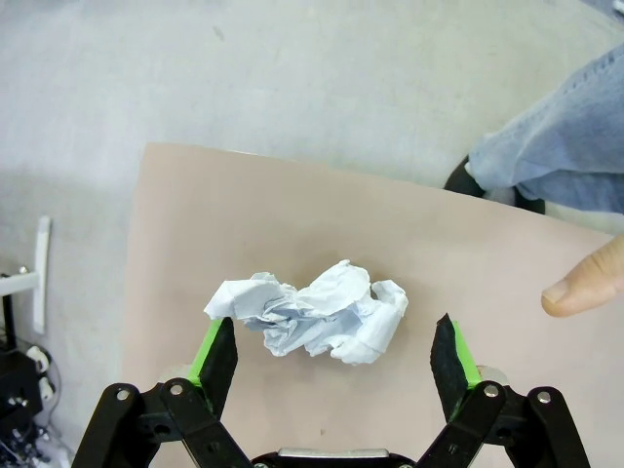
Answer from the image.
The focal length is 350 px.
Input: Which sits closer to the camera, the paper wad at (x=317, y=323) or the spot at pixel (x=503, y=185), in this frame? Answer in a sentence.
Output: For the paper wad at (x=317, y=323) versus the spot at pixel (x=503, y=185), closer to the camera is the paper wad at (x=317, y=323).
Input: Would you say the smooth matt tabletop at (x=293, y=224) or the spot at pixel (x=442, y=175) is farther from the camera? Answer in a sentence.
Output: Between the smooth matt tabletop at (x=293, y=224) and the spot at pixel (x=442, y=175), the one lying at greater depth is the spot at pixel (x=442, y=175).
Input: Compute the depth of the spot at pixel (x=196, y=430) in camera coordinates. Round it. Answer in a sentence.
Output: Relative to the camera, the spot at pixel (x=196, y=430) sits at a depth of 8 cm.
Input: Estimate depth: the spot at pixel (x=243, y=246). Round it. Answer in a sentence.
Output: In camera coordinates, the spot at pixel (x=243, y=246) has a depth of 18 cm.
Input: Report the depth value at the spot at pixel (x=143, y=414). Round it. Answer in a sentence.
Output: The distance from the camera to the spot at pixel (x=143, y=414) is 9 cm.
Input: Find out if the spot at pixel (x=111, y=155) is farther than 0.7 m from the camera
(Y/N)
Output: Y
